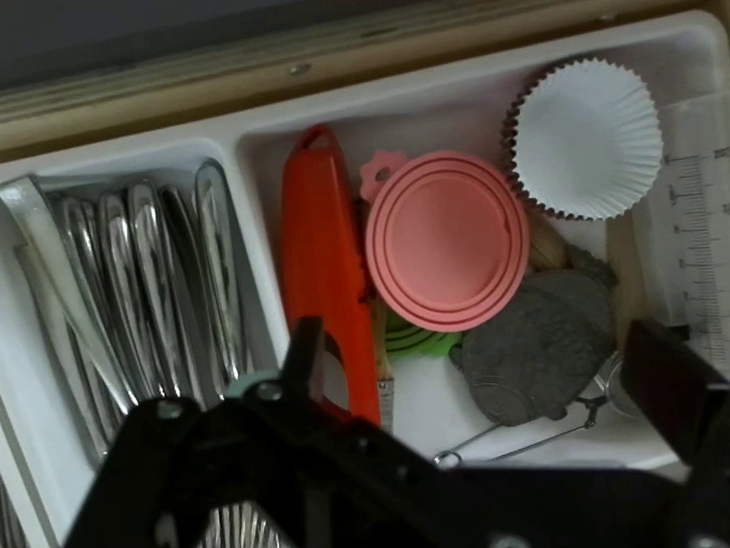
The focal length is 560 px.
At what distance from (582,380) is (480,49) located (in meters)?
0.191

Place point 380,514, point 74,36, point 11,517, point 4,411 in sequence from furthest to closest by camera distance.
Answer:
point 11,517, point 4,411, point 74,36, point 380,514

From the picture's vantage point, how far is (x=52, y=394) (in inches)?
10.52

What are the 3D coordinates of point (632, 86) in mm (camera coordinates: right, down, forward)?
(125, -88, 261)

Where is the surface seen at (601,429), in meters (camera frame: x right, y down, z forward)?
(0.136, 0.090, 0.321)

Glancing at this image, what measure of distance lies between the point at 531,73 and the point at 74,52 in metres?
0.194

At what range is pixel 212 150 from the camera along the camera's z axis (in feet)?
0.819

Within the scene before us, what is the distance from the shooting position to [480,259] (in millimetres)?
292

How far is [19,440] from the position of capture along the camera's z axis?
25.1 centimetres

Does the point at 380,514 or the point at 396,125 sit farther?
the point at 396,125

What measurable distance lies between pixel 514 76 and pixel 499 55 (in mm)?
15

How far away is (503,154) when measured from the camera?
0.875ft

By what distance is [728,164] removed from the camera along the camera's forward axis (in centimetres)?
26.1

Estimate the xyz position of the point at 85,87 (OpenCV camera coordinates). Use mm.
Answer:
(-103, -69, 207)

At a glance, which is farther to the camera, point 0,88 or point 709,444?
point 0,88

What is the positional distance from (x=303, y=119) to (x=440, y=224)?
0.281 feet

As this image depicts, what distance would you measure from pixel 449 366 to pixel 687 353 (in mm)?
189

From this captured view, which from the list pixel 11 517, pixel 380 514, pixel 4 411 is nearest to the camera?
pixel 380 514

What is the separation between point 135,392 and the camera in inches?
10.70

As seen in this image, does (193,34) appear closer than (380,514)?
No

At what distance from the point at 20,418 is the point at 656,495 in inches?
10.22

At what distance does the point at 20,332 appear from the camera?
0.256 meters

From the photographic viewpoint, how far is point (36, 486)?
25.8 cm
